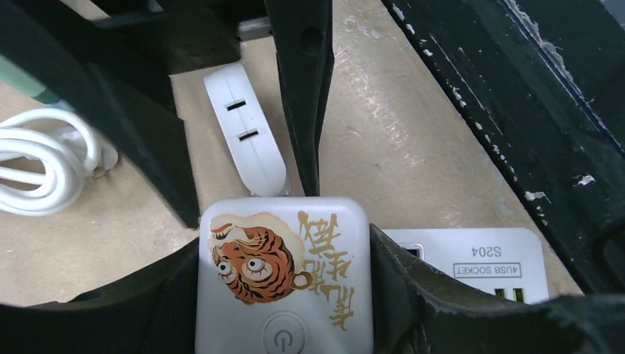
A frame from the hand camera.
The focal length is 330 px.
farther object (the point at [23, 26] | the point at [517, 190]): The point at [517, 190]
nearest to cam (the point at [277, 17]|the point at [109, 210]): The point at [277, 17]
lens-to-point at [400, 187] distance: 20.3cm
